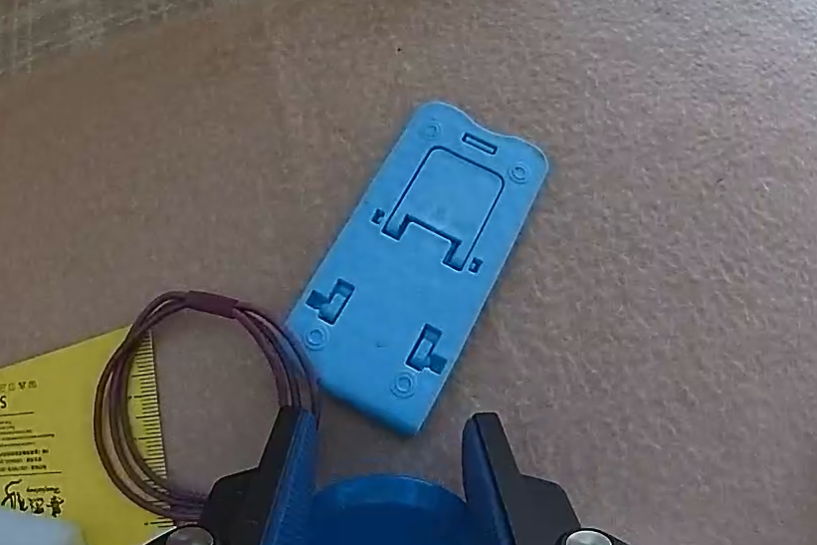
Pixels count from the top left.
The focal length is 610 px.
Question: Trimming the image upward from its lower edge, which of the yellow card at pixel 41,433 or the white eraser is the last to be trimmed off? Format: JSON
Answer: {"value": "the yellow card"}

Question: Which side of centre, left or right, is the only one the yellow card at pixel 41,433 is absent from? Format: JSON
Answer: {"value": "right"}

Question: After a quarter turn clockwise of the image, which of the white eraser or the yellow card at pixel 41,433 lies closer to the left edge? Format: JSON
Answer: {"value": "the white eraser"}

